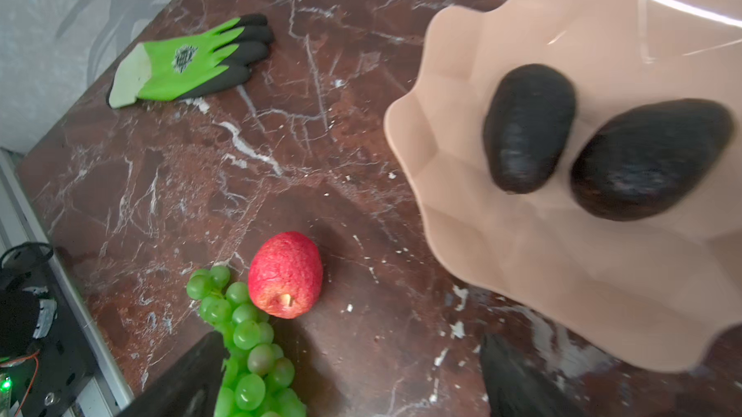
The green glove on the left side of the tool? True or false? true
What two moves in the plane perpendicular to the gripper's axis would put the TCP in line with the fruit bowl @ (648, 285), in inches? Aligning the claw with the fruit bowl @ (648, 285) in the gripper's frame takes 6.8 in right and 1.2 in down.
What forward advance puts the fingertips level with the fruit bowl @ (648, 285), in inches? Projected onto the approach axis, the distance from the fingertips to the fruit bowl comes to 2.1 in.
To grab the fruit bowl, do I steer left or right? To center on the fruit bowl, the arm must translate right.
